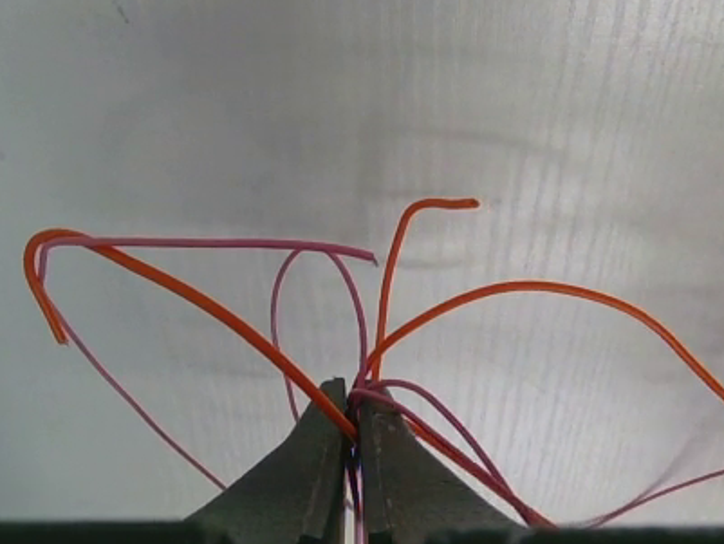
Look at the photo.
- How far does the camera sit from point [560, 53]?
- 15.5 centimetres
- how about point [575, 463], is it farther than 9.2 centimetres from the camera
- yes
- How far is point [560, 53] from point [575, 463]?
- 11.9 centimetres
